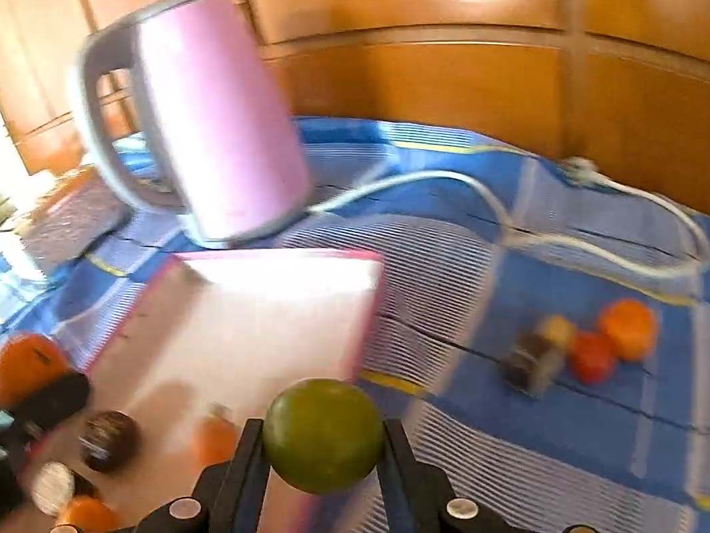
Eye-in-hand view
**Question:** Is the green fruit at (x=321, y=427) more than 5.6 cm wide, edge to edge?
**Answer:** No.

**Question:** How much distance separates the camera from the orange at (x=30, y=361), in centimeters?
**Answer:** Approximately 13.8 cm.

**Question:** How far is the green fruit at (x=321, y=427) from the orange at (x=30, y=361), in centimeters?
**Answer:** Approximately 12.5 cm.

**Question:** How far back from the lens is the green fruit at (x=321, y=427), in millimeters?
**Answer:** Approximately 101 mm.

